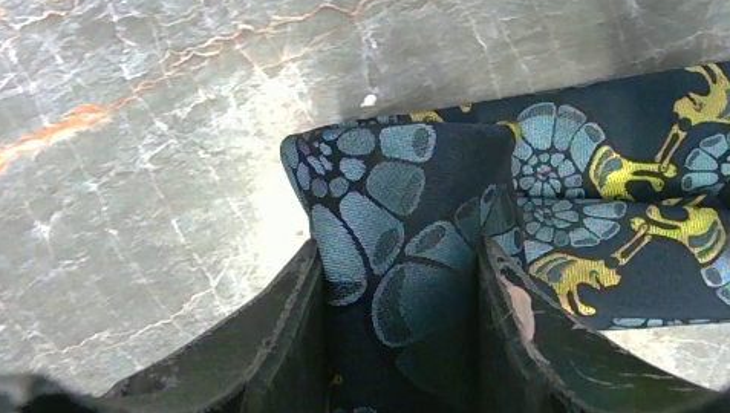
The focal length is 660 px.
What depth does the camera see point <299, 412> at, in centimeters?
10.1cm.

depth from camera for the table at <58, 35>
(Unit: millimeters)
200mm.

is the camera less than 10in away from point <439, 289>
Yes.

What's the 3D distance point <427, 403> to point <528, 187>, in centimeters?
8.6cm.

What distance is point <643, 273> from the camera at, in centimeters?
18.1cm.

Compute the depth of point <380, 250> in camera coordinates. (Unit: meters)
0.118m.

